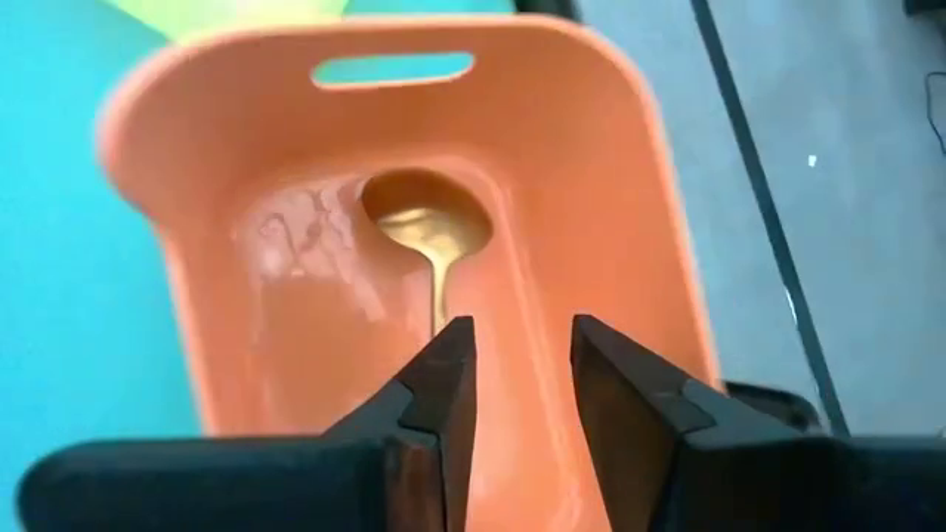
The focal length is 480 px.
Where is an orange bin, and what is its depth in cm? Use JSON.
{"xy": [244, 149], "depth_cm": 14.7}
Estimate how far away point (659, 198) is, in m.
0.145
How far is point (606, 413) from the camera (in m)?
0.083
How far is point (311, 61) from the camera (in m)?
0.123
